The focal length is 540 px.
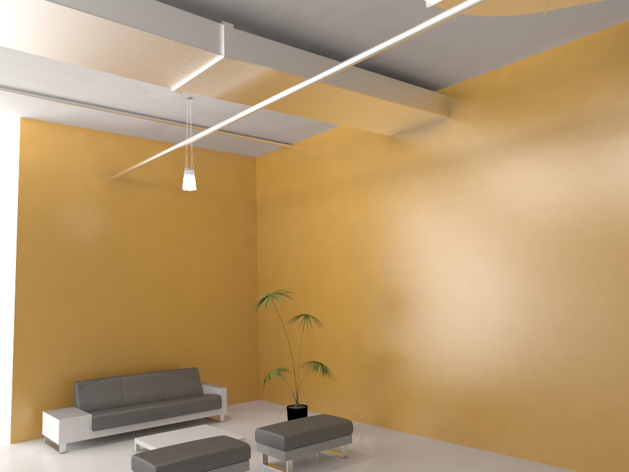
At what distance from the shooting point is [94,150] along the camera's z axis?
27.6 ft

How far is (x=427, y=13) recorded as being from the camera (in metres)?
5.17

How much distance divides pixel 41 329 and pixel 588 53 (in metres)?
7.70

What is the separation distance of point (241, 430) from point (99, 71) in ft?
16.6

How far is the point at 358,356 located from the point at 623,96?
4.78 m

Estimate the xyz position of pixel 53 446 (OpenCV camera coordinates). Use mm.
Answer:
(-3373, 2722, 7047)

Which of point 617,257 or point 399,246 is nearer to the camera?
point 617,257

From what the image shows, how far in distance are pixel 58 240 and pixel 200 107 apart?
286 cm

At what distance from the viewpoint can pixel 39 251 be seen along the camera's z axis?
775 centimetres

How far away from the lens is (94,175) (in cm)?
836

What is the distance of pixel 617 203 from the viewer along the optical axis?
542cm

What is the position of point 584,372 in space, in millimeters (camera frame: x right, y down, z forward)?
(2767, 1401, 5583)

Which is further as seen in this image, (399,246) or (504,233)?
(399,246)

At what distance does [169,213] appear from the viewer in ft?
29.8

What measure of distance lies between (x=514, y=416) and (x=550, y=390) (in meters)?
0.55

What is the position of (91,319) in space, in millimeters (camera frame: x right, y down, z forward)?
(-3319, 1241, 8120)

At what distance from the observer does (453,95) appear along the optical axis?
6.99m

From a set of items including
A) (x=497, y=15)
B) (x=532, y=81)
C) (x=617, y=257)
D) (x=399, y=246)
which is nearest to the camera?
(x=497, y=15)

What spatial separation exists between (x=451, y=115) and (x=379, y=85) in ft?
4.30

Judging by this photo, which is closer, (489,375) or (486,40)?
(486,40)

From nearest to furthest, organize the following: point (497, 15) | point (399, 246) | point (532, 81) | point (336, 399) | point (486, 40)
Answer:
1. point (497, 15)
2. point (486, 40)
3. point (532, 81)
4. point (399, 246)
5. point (336, 399)

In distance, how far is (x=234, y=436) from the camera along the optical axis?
6790 mm

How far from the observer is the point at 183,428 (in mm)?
7913
